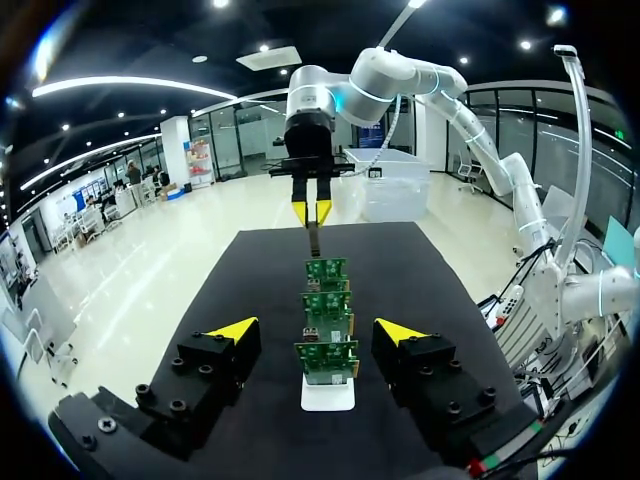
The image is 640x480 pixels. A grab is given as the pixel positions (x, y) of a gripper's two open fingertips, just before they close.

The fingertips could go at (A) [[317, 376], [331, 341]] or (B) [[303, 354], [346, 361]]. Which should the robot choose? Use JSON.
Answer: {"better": "A", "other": "too_narrow"}

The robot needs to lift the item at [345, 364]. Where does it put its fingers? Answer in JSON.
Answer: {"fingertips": [[293, 359], [362, 354]]}

